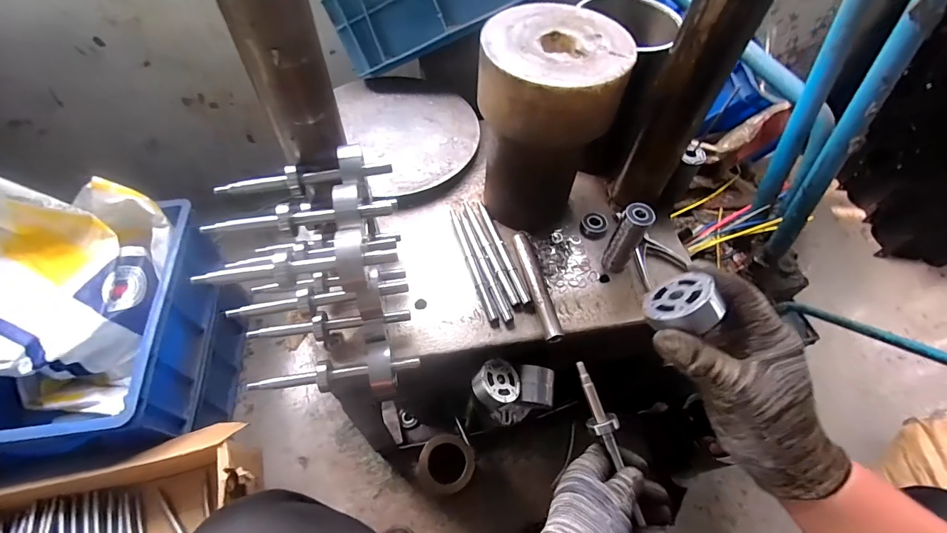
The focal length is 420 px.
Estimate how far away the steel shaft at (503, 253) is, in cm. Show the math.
Edge pixels: (478, 202), (527, 303)
Real span ≈ 13.9 cm
Span in pixels = √((527 − 478)² + (303 − 202)²) = 112 px
Distance from the camera = focal length × real span ÷ span in pixels = 420 × 13.9 ÷ 112 = 52.1 cm
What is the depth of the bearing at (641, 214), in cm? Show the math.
Edge pixels: (624, 214), (655, 214)
Real span ≈ 3.4 cm
Span in pixels = 655 − 624 = 31 px
Distance from the camera = focal length × real span ÷ span in pixels = 420 × 3.4 ÷ 31 = 46.1 cm
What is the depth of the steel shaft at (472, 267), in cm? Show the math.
Edge pixels: (452, 209), (497, 325)
Real span ≈ 15.2 cm
Span in pixels = √((497 − 452)² + (325 − 209)²) = 124 px
Distance from the camera = focal length × real span ÷ span in pixels = 420 × 15.2 ÷ 124 = 51.5 cm
